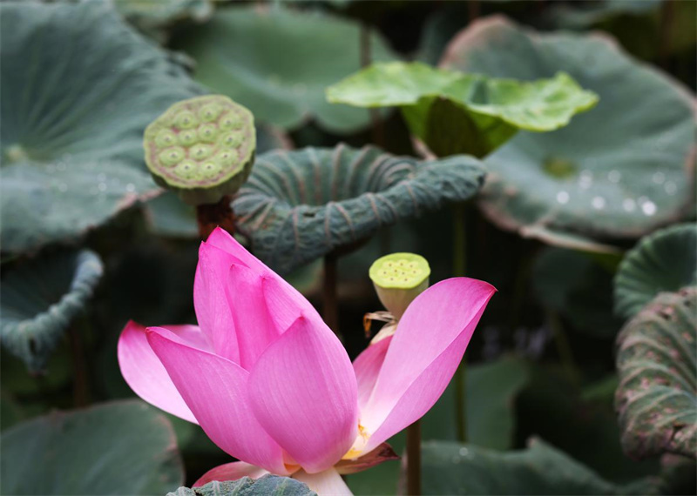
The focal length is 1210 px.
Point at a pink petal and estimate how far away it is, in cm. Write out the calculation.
Position in the image: (423, 354)
Edges: (364, 450), (470, 279)
Size in the image = √((470 - 364)² + (450 - 279)²) = 201 px
True size ≈ 10.3 cm
Distance = focal length × true size / size in the image = 1210 × 10.3 / 201 = 62.0 cm
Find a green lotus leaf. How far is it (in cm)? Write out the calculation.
Position in the image: (463, 103)
Edges: (327, 93), (591, 106)
Size in the image = √((591 - 327)² + (106 - 93)²) = 264 px
True size ≈ 19.0 cm
Distance = focal length × true size / size in the image = 1210 × 19.0 / 264 = 87.1 cm
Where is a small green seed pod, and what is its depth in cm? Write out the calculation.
Position in the image: (201, 148)
Edges: (150, 171), (253, 124)
Size in the image = √((253 - 150)² + (171 - 124)²) = 113 px
True size ≈ 6.8 cm
Distance = focal length × true size / size in the image = 1210 × 6.8 / 113 = 72.8 cm
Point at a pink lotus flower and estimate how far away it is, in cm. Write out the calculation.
Position in the image: (294, 370)
Edges: (121, 365), (453, 372)
Size in the image = √((453 - 121)² + (372 - 365)²) = 332 px
True size ≈ 16.7 cm
Distance = focal length × true size / size in the image = 1210 × 16.7 / 332 = 60.9 cm
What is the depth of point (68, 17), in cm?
103.8
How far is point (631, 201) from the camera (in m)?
1.11
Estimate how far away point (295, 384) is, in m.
0.59
